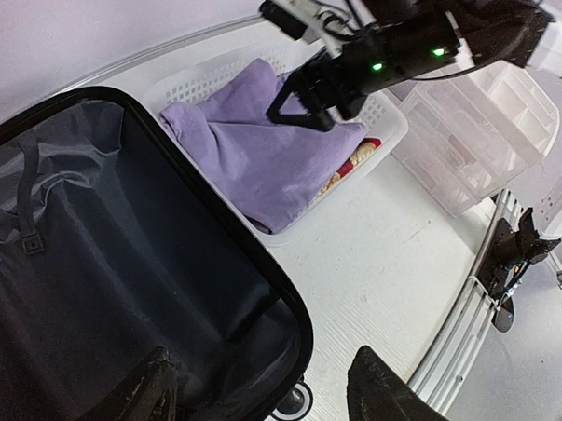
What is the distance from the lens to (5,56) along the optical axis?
311mm

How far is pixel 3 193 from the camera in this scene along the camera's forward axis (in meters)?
0.282

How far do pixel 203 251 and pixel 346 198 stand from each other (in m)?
0.258

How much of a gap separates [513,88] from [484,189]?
18.4cm

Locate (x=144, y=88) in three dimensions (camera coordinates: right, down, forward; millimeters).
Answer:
(-232, -208, 486)

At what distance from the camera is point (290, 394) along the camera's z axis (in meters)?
0.311

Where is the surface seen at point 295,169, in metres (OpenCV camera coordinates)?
(0.019, -0.050, 0.393)

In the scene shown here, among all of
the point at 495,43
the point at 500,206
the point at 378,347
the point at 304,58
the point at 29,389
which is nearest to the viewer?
the point at 495,43

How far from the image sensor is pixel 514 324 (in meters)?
0.501

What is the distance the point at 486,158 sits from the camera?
45.3 centimetres

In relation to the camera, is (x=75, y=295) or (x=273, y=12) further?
(x=75, y=295)

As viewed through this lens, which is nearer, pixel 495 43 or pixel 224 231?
pixel 495 43

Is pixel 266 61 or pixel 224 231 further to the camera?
pixel 266 61

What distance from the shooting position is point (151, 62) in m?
0.516

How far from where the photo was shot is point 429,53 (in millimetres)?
223

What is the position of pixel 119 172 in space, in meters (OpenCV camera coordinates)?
(-0.212, -0.049, 0.381)

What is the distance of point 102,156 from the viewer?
0.376 m

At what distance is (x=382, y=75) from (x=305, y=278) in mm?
279

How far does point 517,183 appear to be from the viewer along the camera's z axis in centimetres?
61.6

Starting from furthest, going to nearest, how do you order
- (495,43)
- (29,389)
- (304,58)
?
(304,58)
(29,389)
(495,43)

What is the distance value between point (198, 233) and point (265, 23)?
57.2cm

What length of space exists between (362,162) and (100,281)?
1.208 feet

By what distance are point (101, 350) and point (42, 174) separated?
22.6cm
